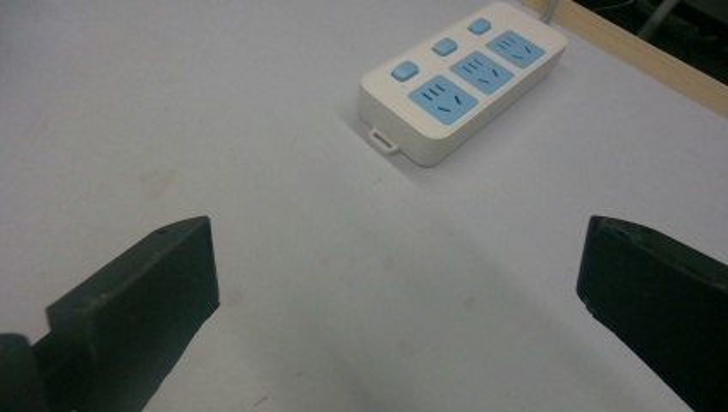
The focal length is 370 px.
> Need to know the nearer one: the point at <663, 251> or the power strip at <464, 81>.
point at <663, 251>
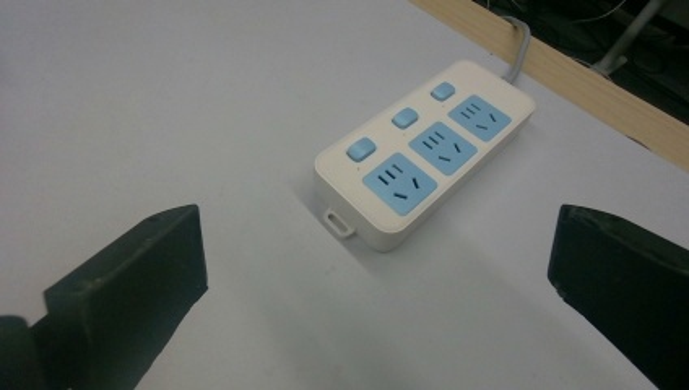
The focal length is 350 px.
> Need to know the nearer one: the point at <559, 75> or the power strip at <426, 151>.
power strip at <426, 151>
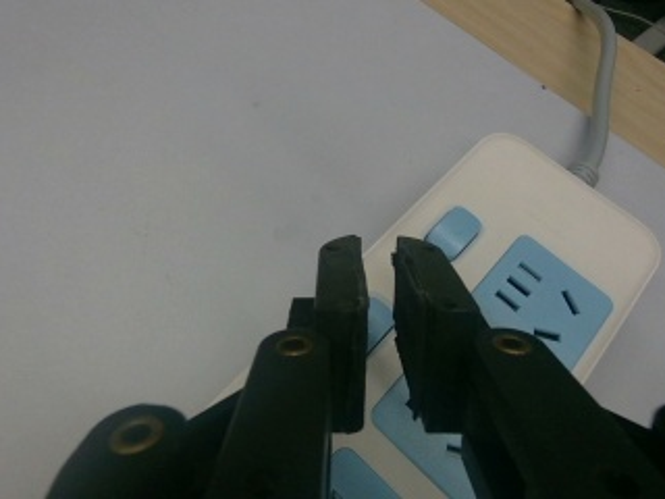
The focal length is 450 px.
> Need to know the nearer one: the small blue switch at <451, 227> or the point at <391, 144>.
small blue switch at <451, 227>
